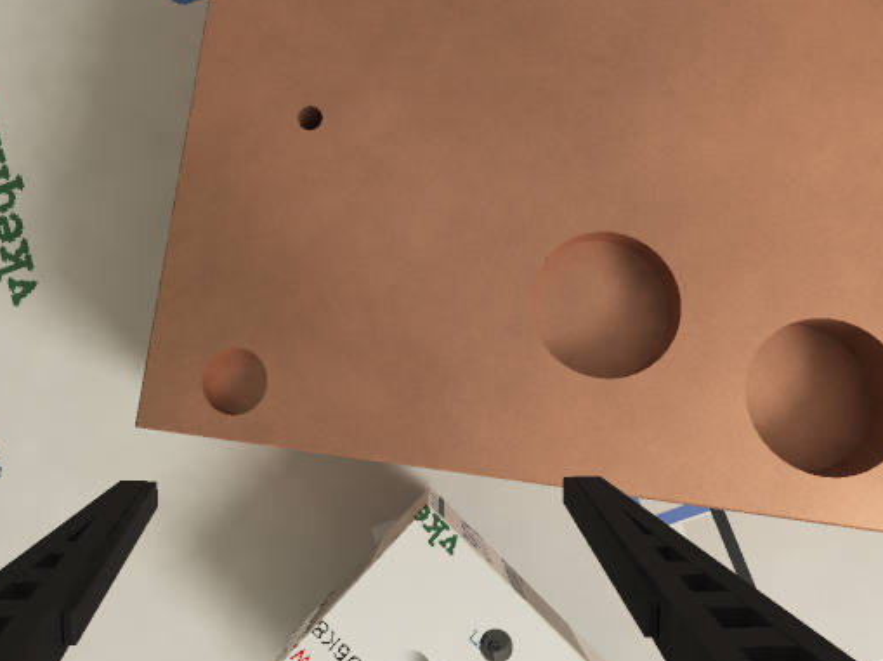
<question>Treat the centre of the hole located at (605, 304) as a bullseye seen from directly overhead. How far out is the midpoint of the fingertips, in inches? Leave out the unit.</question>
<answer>2.3</answer>
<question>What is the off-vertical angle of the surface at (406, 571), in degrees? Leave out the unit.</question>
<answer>90</answer>
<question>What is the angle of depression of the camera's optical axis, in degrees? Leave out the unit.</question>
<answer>85</answer>
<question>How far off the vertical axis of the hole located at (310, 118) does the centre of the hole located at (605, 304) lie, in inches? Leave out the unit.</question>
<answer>3.1</answer>
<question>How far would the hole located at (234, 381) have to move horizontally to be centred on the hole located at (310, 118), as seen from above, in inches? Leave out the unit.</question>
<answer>2.5</answer>
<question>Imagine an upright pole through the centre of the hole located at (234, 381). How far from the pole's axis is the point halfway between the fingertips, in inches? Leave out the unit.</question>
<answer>1.5</answer>
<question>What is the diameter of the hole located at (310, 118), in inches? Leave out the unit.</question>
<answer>0.2</answer>
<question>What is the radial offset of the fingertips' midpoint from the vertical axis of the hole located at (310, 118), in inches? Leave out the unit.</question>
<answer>3.2</answer>
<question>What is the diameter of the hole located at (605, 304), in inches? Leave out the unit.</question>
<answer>1.3</answer>
